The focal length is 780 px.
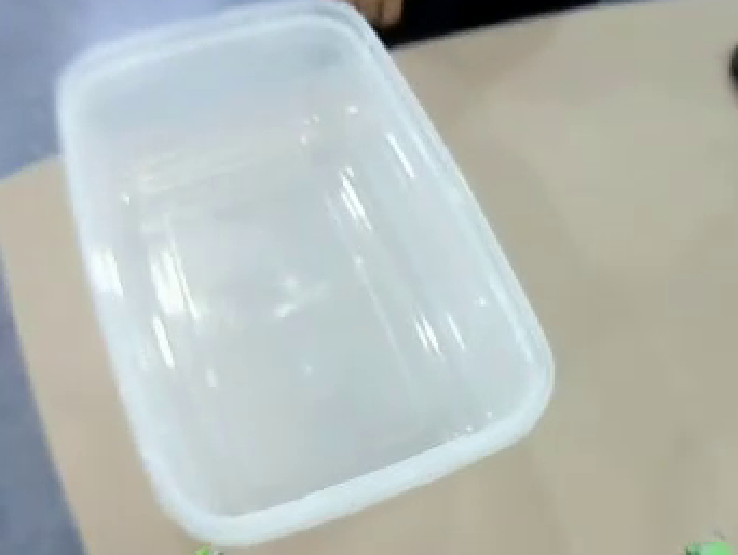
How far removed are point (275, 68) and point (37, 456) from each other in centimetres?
104.7

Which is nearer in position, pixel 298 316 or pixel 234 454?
pixel 234 454

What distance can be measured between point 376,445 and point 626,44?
47.2 cm

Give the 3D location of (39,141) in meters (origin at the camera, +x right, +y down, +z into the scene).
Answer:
(-0.784, -0.334, 1.742)

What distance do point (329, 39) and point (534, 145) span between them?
7.82 inches

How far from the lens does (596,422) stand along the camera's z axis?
0.50 metres

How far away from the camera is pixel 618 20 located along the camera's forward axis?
28.60 inches

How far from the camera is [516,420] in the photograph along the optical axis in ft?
1.22

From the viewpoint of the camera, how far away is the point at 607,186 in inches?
24.01

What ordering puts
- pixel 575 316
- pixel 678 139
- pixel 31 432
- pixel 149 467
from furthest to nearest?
pixel 31 432
pixel 678 139
pixel 575 316
pixel 149 467

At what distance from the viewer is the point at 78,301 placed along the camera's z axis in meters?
0.52

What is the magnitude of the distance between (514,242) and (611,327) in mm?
95

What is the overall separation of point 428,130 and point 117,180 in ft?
0.75

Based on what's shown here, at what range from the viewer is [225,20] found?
0.51m

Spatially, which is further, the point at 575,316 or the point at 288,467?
the point at 575,316

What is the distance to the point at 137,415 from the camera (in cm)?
35.5

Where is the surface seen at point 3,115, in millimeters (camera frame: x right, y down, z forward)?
(-910, -415, 1781)

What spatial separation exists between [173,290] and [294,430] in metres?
0.13

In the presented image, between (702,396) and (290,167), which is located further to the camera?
(290,167)

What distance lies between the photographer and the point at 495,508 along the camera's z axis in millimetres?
465

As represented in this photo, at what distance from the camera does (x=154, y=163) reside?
562 millimetres

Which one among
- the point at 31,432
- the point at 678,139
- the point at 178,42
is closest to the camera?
the point at 178,42

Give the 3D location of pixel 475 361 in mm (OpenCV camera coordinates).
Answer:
(64, 50, 467)
